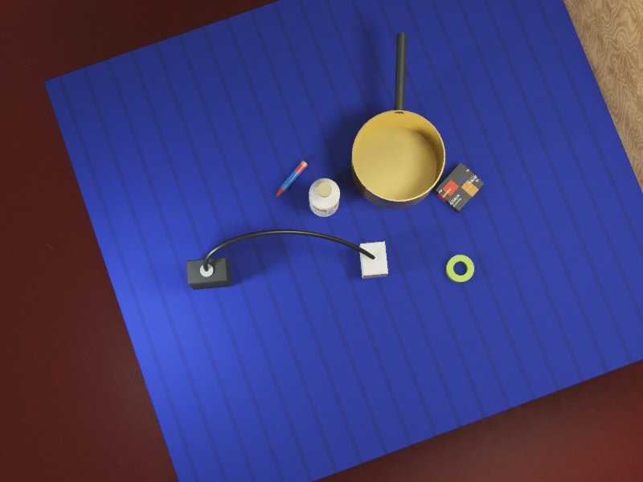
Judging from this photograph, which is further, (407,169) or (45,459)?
(45,459)

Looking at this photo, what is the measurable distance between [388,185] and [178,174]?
18.50 inches

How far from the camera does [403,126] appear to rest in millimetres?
2447

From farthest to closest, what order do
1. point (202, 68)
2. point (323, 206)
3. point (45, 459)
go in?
point (45, 459) > point (202, 68) > point (323, 206)

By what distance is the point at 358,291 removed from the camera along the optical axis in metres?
2.399

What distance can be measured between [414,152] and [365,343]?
44.2cm

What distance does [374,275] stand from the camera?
2354mm

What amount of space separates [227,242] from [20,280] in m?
1.208

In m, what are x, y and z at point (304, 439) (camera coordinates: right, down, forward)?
(-0.037, 0.430, 2.351)

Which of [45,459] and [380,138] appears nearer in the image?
[380,138]

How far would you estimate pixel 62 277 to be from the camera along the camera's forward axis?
320.0cm

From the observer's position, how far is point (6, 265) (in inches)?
126.17

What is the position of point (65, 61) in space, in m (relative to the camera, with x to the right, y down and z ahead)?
(-0.776, -0.544, 3.297)

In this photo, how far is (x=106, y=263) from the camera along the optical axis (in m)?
2.405

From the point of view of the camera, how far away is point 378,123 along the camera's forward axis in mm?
2401

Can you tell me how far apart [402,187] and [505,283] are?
31.2 centimetres

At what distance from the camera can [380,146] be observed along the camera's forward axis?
244.3 cm
